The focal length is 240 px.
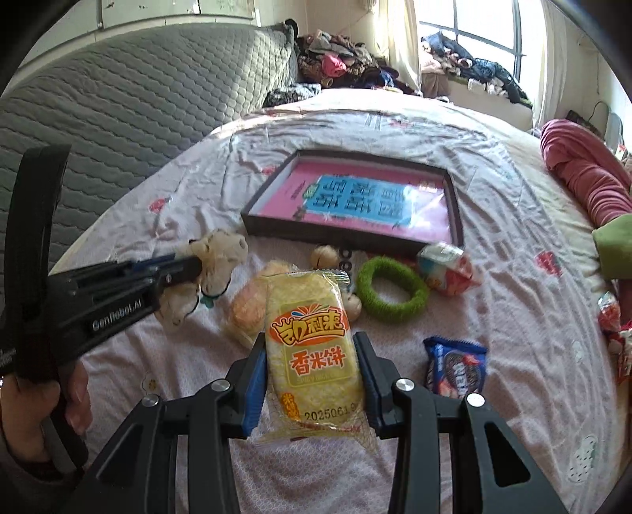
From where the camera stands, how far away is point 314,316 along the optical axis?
0.366 ft

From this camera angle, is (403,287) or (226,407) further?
(403,287)

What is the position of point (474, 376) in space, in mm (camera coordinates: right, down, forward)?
(135, 84, 158)

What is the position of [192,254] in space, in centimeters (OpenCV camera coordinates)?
(-10.0, -1.8, 18.2)

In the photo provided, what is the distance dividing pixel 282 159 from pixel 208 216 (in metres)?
0.223

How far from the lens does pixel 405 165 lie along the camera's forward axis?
40.8cm

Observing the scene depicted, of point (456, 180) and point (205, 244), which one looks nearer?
point (205, 244)

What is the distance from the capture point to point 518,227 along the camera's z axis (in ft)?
1.013

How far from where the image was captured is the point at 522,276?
24.2 cm

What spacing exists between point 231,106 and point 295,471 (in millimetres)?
1184

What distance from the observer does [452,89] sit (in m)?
1.643

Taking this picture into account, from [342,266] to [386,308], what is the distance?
0.092 m

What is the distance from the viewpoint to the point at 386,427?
62mm

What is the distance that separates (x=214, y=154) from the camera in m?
0.554

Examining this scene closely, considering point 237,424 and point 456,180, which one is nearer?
point 237,424

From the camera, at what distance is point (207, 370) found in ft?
0.674

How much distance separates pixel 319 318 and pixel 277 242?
231 millimetres

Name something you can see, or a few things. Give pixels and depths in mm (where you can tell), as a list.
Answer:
- bed (513, 277): 243 mm
- blue biscuit packet (456, 366): 166 mm
- small wrapped sweet pack (448, 269): 219 mm
- green ring (390, 291)
- yellow rice cracker packet (312, 356): 99 mm
- orange cracker packet (247, 312): 220 mm
